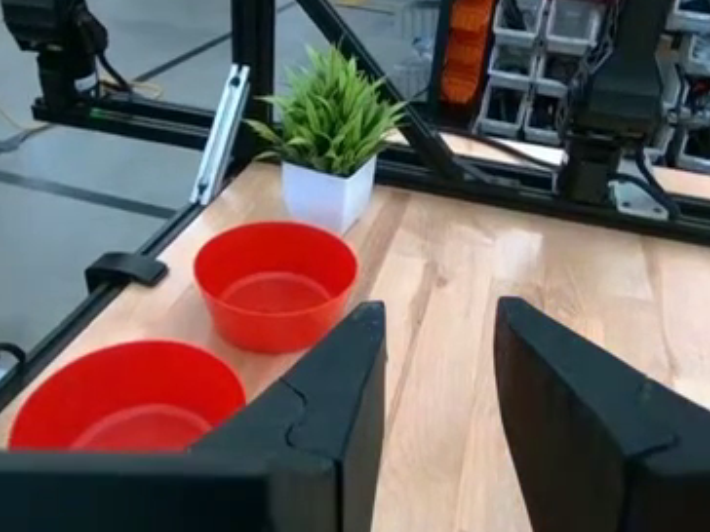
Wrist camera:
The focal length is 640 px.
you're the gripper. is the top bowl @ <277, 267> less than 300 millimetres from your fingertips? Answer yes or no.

No.

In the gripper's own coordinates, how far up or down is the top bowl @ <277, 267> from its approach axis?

Down: 168 millimetres.

